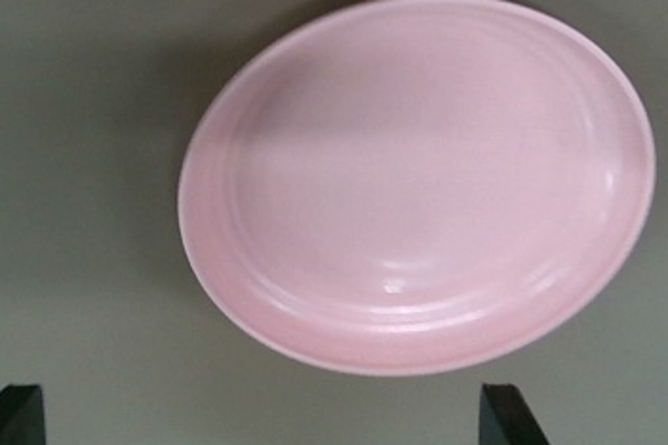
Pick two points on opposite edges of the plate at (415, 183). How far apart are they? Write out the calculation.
Physical size ~ 19.8 cm
Edges: (179, 185), (653, 185)
Apparent size = 653 - 179 = 474 px
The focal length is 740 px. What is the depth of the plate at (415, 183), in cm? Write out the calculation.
Depth = focal length * physical size / apparent size = 740 * 19.8 / 474 = 30.9 cm
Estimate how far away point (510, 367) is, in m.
0.396
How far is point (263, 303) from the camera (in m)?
0.340
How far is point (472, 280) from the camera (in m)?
0.352
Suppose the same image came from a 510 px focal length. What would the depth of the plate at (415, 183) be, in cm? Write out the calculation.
Depth = focal length * physical size / apparent size = 510 * 19.8 / 474 = 21.3 cm
